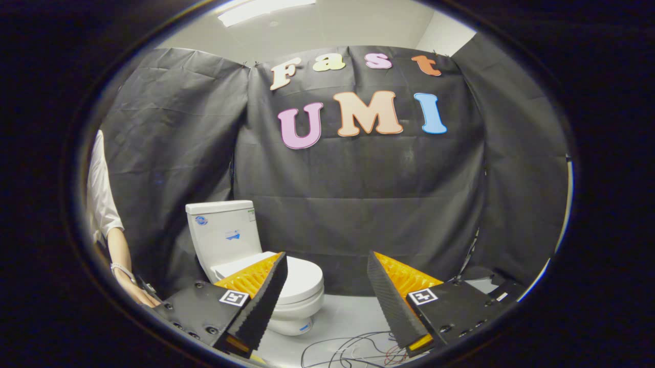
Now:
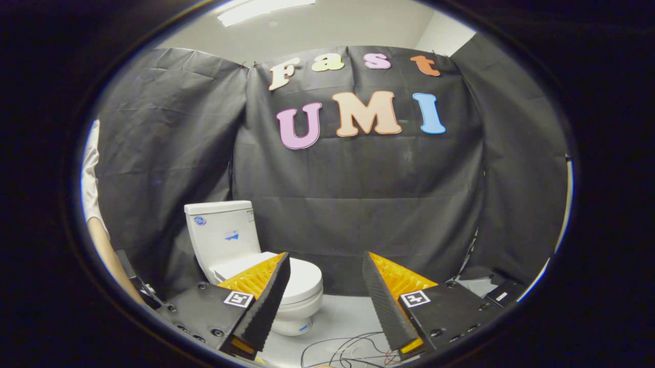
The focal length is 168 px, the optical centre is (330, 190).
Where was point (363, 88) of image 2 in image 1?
[364, 88]
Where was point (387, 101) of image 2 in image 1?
[388, 101]
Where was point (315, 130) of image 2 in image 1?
[316, 130]
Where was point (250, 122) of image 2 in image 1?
[252, 122]
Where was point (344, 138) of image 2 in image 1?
[345, 138]
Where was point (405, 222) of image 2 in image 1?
[406, 221]
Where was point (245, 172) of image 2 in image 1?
[247, 172]
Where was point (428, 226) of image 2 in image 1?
[429, 226]
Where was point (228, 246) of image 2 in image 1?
[229, 246]
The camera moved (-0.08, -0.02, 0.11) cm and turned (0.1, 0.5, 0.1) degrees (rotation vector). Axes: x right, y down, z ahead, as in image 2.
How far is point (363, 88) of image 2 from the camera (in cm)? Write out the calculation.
In image 1: (364, 88)
Lens distortion: too large to triangulate
Depth by eye ~ 79.9 cm
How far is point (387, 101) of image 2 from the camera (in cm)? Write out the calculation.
In image 1: (388, 101)
Lens distortion: too large to triangulate
Depth by eye ~ 77.4 cm
